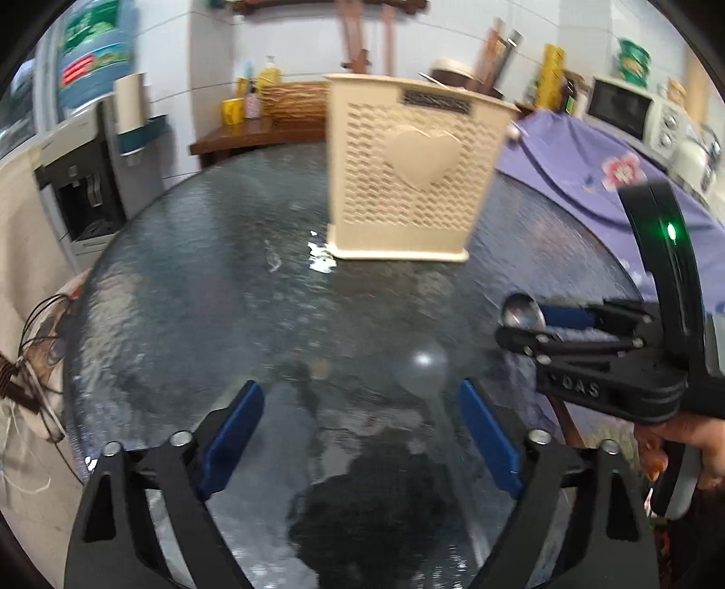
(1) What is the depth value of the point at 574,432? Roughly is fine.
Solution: 129 millimetres from the camera.
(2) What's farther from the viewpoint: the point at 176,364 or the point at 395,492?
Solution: the point at 176,364
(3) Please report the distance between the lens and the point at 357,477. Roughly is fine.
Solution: Depth: 125 millimetres.
